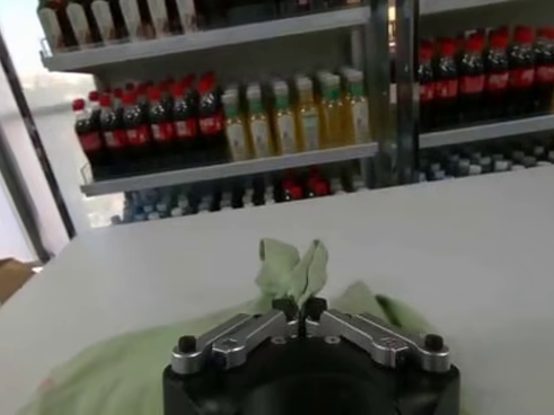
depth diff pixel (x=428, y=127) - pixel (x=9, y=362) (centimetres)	75.3
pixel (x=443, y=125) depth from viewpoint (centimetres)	109.0
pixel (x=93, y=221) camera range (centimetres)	168.7
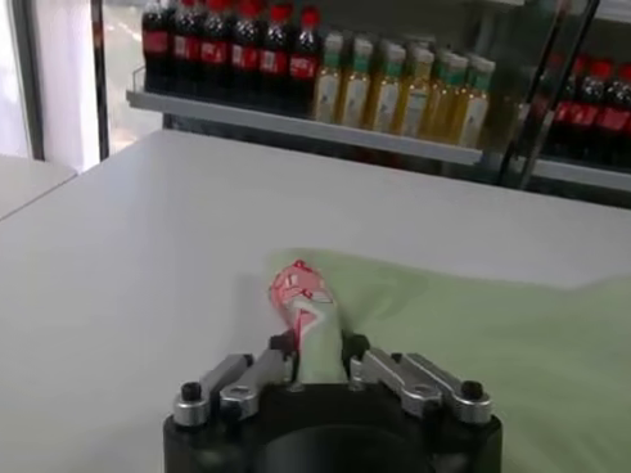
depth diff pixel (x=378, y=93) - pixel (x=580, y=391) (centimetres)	79.2
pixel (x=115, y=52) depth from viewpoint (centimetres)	152.1
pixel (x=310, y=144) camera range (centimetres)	129.6
